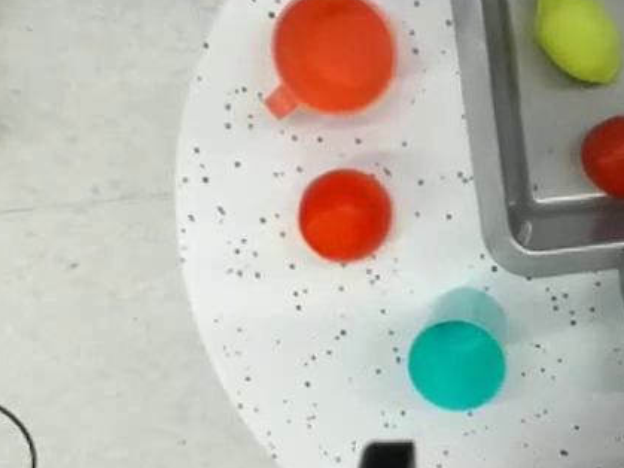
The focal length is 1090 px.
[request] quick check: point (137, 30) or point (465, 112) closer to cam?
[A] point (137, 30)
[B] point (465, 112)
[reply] B
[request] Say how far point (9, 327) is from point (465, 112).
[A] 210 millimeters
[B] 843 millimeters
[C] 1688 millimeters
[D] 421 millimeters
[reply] B
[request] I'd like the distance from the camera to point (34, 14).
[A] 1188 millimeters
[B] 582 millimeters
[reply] A
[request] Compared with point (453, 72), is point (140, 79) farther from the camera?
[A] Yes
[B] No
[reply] A
